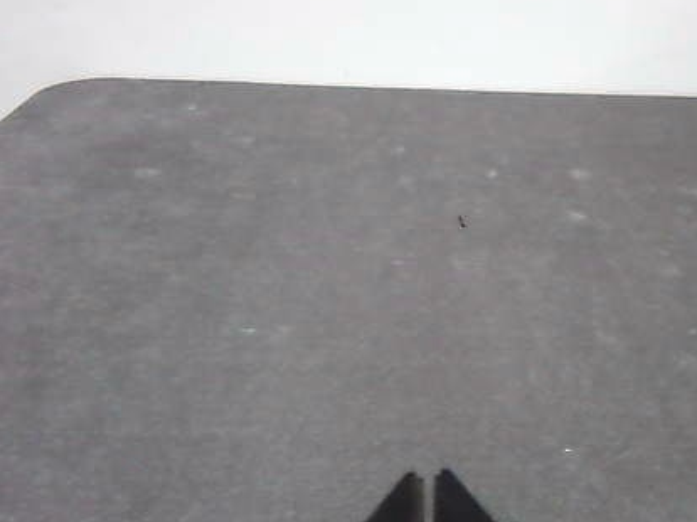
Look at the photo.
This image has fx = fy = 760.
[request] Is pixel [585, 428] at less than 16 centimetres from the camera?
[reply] No
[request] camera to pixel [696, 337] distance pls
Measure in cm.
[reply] Around 36.1 centimetres
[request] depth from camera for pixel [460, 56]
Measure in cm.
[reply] Around 69.1 centimetres
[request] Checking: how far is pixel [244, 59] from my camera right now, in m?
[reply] Around 0.701 metres
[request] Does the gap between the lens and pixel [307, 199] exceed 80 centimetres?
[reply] No
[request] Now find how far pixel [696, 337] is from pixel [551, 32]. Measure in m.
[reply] Around 0.398 metres
